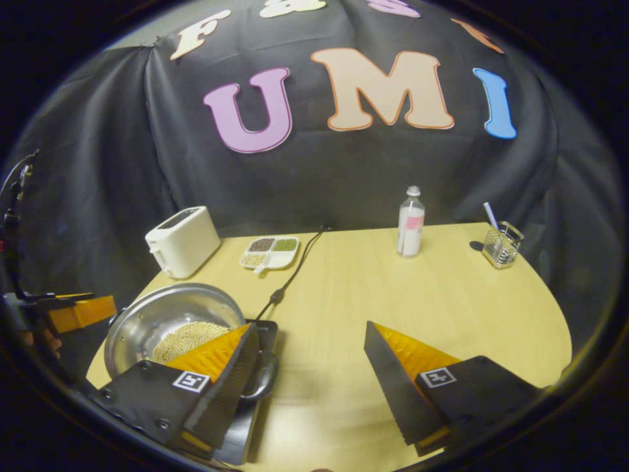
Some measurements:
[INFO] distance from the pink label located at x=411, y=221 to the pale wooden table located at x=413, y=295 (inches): 7
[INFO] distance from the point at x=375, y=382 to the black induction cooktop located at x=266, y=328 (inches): 7
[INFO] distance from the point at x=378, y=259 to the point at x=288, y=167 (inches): 14
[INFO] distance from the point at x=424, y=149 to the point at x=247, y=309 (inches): 23
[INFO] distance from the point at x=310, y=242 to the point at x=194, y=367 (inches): 20
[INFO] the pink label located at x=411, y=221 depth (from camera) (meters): 0.40
